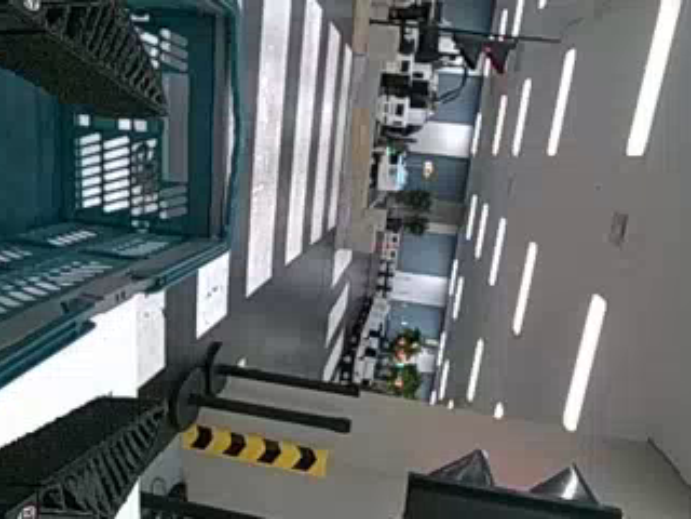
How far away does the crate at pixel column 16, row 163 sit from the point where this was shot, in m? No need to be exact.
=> 0.36
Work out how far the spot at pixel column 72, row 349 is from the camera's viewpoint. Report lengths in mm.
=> 457
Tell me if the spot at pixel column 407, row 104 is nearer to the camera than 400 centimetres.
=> No.
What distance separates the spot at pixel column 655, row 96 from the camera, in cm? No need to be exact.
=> 344
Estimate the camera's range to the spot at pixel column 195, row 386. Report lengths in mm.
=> 2492
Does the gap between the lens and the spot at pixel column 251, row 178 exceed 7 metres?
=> No.
